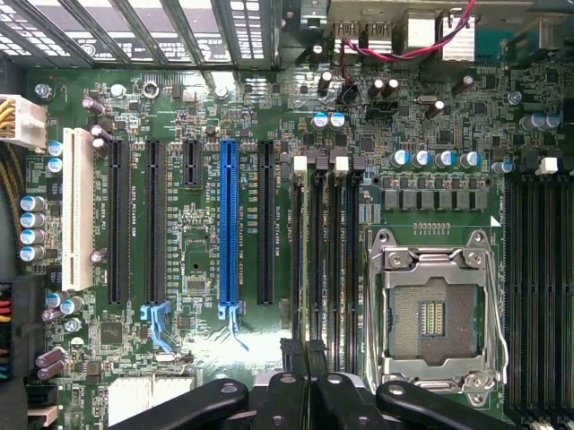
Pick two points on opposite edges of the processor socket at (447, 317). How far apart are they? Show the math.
Real size ≈ 7.9 cm
Edges: (365, 316), (500, 318)
Size in pixels = sqrt((500 - 365)^2 + (318 - 316)^2) = 135 px
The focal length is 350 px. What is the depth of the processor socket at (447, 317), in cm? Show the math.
Distance from the camera = focal length * real size / size in pixels = 350 * 7.9 / 135 = 20.5 cm
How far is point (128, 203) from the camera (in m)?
0.20
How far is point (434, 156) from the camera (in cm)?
20.6
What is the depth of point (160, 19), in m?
0.15
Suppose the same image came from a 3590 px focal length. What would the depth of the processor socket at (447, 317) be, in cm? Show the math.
Distance from the camera = focal length * real size / size in pixels = 3590 * 7.9 / 135 = 210.1 cm
